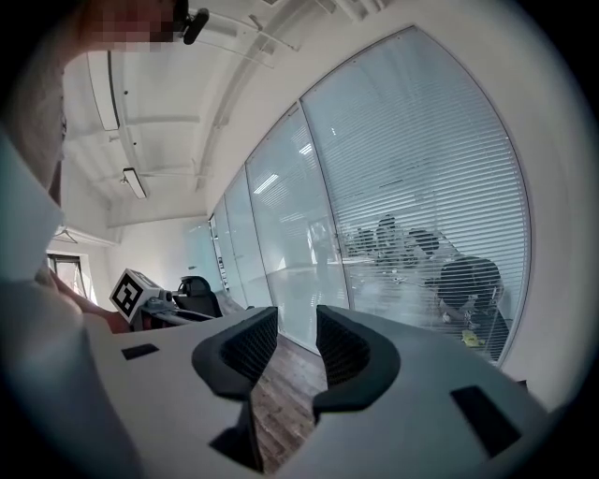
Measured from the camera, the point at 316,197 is 100.7 centimetres away.
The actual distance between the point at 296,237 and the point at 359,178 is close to 69.8 centimetres.
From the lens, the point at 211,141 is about 237.1 centimetres away.
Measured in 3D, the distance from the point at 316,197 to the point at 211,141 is 295.8 centimetres.
